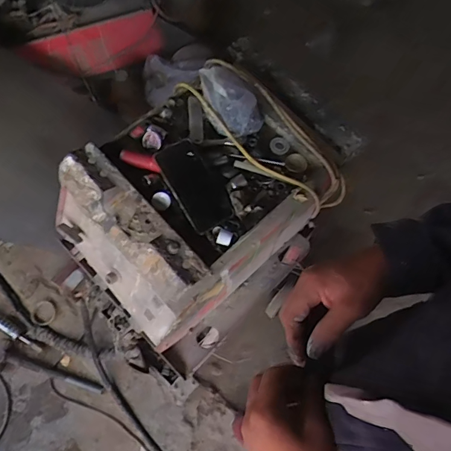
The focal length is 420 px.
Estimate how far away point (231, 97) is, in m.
0.733
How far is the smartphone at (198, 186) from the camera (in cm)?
74.5
